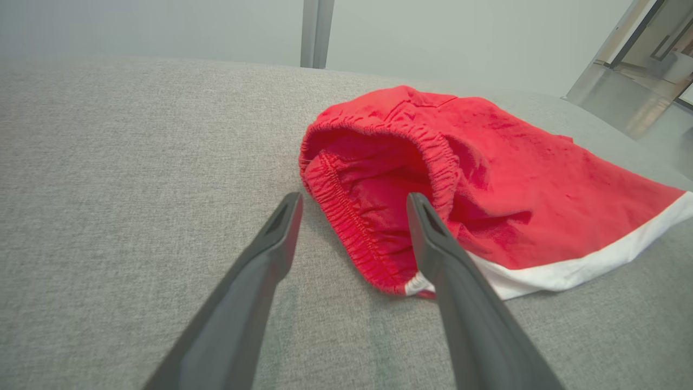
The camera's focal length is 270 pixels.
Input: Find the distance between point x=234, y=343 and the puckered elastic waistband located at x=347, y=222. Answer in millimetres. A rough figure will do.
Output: About 98 mm
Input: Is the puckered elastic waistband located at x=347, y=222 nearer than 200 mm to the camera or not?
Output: Yes
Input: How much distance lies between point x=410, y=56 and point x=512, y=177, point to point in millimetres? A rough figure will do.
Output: About 633 mm
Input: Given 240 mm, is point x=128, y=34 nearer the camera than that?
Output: No
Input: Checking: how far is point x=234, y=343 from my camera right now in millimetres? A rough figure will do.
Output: About 58 mm
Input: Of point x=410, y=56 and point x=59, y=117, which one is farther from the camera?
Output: Point x=410, y=56
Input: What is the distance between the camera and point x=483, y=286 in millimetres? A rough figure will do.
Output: About 67 mm
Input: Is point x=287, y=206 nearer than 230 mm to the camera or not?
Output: Yes
